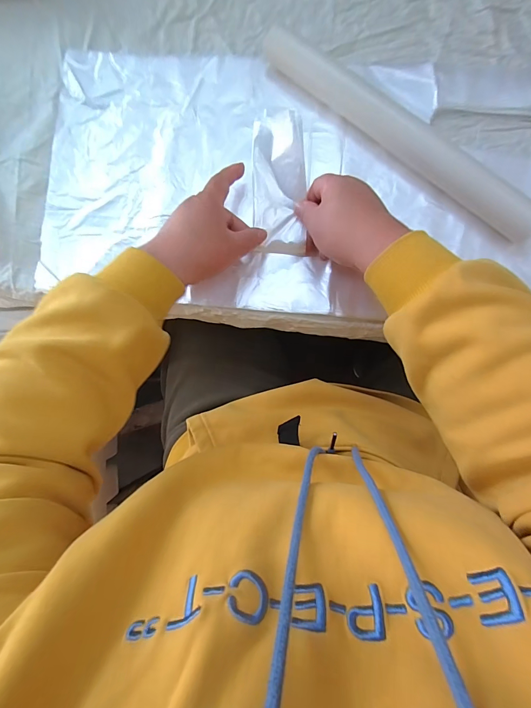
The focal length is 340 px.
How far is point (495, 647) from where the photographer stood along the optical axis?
14.6cm

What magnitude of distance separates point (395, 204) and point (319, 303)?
0.14 meters

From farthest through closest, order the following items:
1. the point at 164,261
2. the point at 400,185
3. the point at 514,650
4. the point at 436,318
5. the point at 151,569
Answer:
the point at 400,185
the point at 164,261
the point at 436,318
the point at 151,569
the point at 514,650

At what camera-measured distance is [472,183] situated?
373mm

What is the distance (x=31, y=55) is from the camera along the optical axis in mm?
424

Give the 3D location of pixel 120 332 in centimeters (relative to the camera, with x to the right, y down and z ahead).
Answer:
(-11.3, -1.7, 26.8)

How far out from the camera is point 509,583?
0.16 metres

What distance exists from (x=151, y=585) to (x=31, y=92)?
557mm

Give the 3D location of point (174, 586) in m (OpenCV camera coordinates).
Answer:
(-0.049, 0.124, 0.184)

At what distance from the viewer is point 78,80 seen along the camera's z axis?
1.356ft

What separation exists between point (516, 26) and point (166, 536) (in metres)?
0.64

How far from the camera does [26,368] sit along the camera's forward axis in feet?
0.81

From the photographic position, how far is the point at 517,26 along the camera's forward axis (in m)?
0.40

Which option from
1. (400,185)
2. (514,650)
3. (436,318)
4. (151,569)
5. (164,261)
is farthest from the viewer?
(400,185)

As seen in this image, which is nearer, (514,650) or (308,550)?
(514,650)

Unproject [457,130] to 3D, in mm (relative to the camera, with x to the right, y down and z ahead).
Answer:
(218, -254, 391)

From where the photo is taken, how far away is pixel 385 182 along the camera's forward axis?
389mm

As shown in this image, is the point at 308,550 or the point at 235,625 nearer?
the point at 235,625

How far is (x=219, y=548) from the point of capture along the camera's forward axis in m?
0.20

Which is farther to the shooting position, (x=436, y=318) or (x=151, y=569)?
(x=436, y=318)

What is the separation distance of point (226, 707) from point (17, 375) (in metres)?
0.23

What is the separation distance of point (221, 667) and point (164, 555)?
0.08m

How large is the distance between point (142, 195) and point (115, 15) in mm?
240
